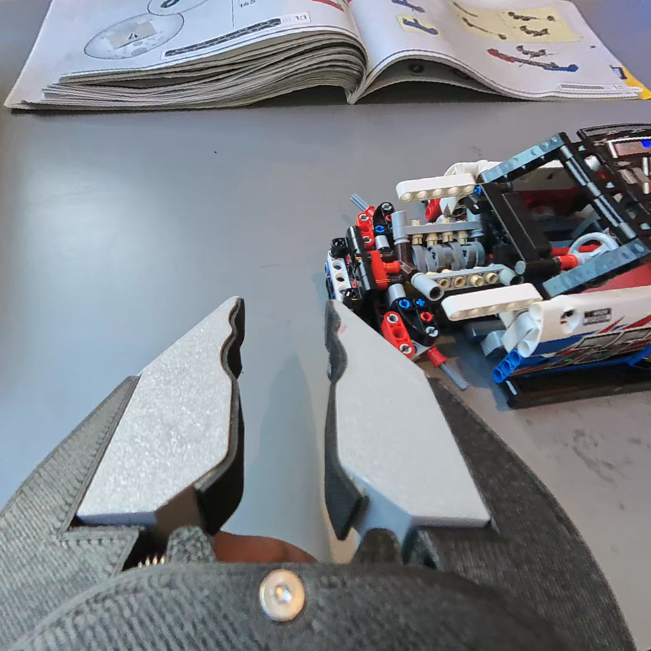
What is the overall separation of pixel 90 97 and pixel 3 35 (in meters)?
0.154

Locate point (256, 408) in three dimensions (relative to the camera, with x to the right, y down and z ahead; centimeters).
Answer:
(-3.3, 4.0, 17.0)

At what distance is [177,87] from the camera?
10.65 inches

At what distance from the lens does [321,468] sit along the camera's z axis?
16.1 cm

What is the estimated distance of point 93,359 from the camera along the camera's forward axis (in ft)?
0.561

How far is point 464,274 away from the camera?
178 millimetres

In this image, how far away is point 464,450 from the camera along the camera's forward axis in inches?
3.04

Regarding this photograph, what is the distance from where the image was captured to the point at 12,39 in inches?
12.06

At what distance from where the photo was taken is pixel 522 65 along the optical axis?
0.363 meters

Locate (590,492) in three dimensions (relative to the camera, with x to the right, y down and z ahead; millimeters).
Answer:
(114, 73, 172)

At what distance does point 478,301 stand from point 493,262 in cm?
4.1

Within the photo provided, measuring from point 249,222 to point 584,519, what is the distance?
0.223 meters

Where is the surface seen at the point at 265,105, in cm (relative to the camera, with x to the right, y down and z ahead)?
(-5.0, -17.3, 29.5)

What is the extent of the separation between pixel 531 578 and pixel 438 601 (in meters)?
0.017

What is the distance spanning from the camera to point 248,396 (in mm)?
173

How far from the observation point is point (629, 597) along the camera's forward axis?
15.3 cm

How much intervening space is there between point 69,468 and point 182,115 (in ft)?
0.951

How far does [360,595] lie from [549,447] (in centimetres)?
16.4
